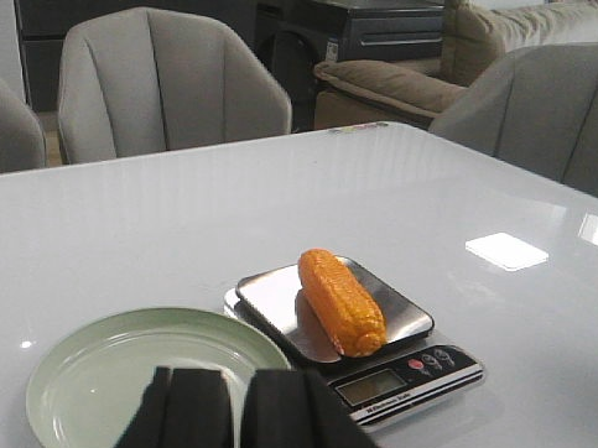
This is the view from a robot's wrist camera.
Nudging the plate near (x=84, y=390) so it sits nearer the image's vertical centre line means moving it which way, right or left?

right

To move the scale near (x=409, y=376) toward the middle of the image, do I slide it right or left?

left

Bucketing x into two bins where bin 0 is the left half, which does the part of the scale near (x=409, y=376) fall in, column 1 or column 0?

column 1

